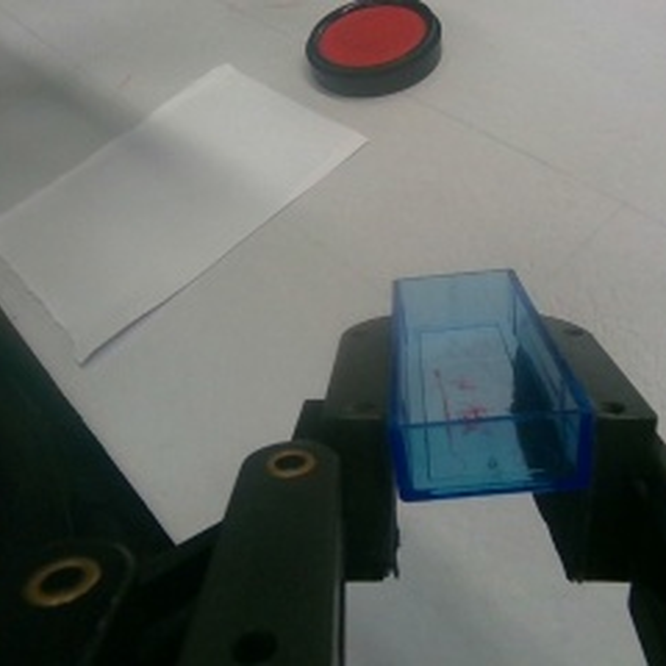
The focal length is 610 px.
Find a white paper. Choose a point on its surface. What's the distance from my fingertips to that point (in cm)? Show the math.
Where the fingertips would meet: pixel (454, 367), depth ≈ 11.2 cm
White paper: pixel (106, 242), depth ≈ 26.1 cm
Ahead = object depth − fingertip depth = 26.1 − 11.2 = 14.9 cm
Right of the fingertips ≈ -13.9 cm
Down from the fingertips ≈ -4.5 cm
Straight-line distance = √(ahead² + right² + down²) = √(14.9² + (-13.9)² + (-4.5)²) = 20.9 cm
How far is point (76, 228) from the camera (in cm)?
26.8
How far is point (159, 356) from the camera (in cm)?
22.4
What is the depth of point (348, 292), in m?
0.23
